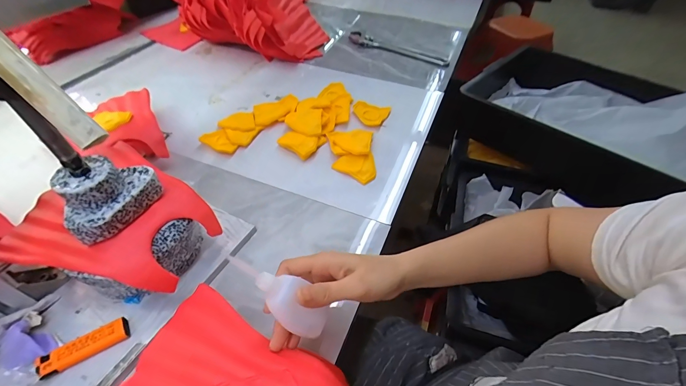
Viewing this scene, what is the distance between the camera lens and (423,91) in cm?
74.7

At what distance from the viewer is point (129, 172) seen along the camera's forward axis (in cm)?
35.7

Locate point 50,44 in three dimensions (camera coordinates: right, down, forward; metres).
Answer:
(-0.777, -0.394, 0.839)

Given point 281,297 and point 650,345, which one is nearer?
point 650,345

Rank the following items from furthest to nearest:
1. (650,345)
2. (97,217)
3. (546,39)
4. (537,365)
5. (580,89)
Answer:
(546,39) > (580,89) > (97,217) > (537,365) > (650,345)

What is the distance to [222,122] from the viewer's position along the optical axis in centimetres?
61.3

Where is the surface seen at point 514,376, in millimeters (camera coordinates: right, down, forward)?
(142, 152, 262)

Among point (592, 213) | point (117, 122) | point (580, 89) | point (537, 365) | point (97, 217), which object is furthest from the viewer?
point (580, 89)

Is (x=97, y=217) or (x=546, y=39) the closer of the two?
(x=97, y=217)

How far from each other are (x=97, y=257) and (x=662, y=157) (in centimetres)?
95.7

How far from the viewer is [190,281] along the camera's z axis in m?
0.396

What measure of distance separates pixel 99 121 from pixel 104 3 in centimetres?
57.6

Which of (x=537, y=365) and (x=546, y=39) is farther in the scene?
(x=546, y=39)

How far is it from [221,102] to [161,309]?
0.477 metres

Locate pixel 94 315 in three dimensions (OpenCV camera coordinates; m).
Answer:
(-0.285, 0.140, 0.362)

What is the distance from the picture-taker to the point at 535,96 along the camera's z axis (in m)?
0.786

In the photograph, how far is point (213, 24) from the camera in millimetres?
789

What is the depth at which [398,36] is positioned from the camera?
2.975 feet

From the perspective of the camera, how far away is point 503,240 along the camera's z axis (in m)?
0.366

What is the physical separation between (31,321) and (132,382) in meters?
0.182

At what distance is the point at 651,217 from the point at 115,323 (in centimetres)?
51.0

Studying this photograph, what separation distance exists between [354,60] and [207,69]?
14.63 inches

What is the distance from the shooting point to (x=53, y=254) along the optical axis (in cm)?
33.3
